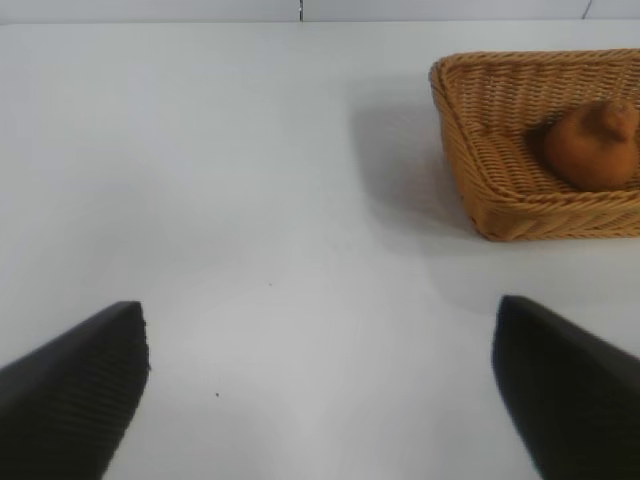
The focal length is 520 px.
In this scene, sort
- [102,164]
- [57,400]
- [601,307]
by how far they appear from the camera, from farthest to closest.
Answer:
[102,164]
[601,307]
[57,400]

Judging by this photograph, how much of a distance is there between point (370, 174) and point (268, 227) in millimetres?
118

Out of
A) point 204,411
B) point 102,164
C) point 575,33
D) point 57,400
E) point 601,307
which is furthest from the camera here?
point 575,33

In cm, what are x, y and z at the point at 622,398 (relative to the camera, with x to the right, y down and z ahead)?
(4.4, 2.5, 7.7)

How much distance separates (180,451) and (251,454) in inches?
1.84

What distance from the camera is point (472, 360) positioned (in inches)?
15.51

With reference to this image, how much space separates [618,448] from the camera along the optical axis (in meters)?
0.079

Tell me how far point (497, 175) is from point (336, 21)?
319 millimetres

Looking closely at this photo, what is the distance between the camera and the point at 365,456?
0.347m

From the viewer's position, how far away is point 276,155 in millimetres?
518

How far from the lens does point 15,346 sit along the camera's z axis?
1.253 ft

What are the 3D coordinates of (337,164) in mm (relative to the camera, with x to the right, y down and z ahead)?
(11, -62, 514)

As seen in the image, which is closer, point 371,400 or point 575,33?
point 371,400

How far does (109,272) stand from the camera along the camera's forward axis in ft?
1.394

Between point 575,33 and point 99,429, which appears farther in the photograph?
point 575,33

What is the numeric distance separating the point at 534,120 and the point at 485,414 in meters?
0.313

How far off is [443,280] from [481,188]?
0.292 feet

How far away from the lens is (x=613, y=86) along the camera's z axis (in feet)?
1.697

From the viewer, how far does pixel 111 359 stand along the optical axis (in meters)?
0.105

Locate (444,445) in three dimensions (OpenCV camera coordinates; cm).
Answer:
(8.1, 14.9, 35.4)

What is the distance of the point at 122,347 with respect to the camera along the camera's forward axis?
11.0cm

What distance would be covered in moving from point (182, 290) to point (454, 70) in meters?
0.314

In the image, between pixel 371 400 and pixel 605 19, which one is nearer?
pixel 371 400
